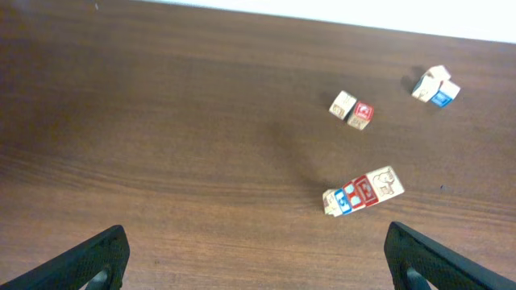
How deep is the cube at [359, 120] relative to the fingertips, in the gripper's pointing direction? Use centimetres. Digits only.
35.2

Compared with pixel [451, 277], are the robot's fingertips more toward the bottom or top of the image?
top

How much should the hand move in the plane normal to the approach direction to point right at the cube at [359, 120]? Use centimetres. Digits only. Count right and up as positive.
17.2, -8.7

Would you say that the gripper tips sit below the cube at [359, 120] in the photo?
yes

